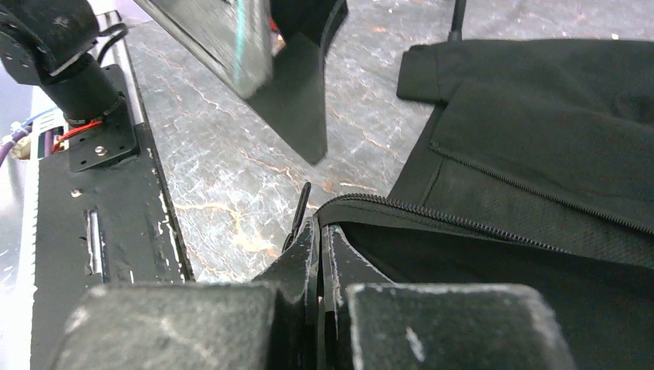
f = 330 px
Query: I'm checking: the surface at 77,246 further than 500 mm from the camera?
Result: no
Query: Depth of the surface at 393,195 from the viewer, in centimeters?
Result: 29.5 cm
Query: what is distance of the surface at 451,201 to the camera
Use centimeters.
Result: 28.5 cm
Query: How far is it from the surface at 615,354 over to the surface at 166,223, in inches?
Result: 13.5 in
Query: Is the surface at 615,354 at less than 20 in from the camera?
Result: yes
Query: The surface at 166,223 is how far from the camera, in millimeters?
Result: 302 mm
